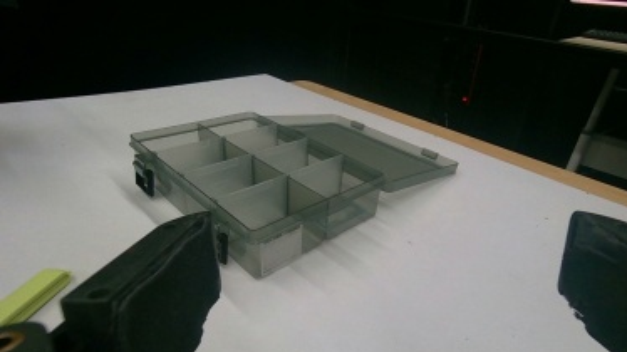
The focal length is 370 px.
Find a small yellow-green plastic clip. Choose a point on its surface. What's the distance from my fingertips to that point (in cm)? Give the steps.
Where the fingertips would meet: pixel (383, 222), depth ≈ 11.2 cm
Small yellow-green plastic clip: pixel (22, 302), depth ≈ 19.8 cm
Forward = object depth − fingertip depth = 19.8 − 11.2 = 8.6 cm
Right of the fingertips ≈ -19.1 cm
Down from the fingertips ≈ 4.9 cm
Distance = √(forward² + right² + down²) = √(8.6² + (-19.1)² + 4.9²) = 21.5 cm
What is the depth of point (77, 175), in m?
0.339
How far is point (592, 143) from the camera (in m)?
1.530
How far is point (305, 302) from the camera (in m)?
0.231
